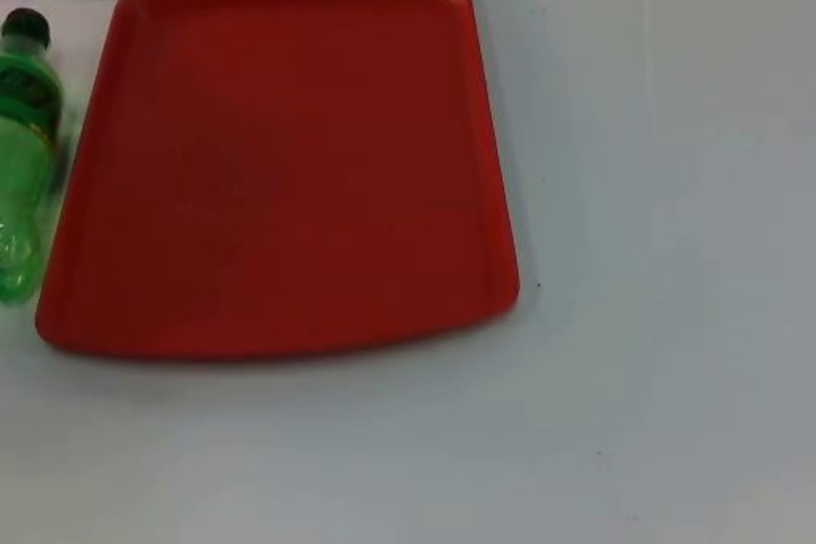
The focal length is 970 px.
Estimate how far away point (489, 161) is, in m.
0.585
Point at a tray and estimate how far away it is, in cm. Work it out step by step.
Position in the image: (282, 151)
Edges: (74, 164), (494, 135)
Size in the image = sqrt((494 - 74)^2 + (164 - 135)^2) = 421 px
Physical size ≈ 25.6 cm
Distance = focal length * physical size / size in the image = 970 * 25.6 / 421 = 59.0 cm
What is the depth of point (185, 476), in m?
0.457
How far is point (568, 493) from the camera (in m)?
0.443
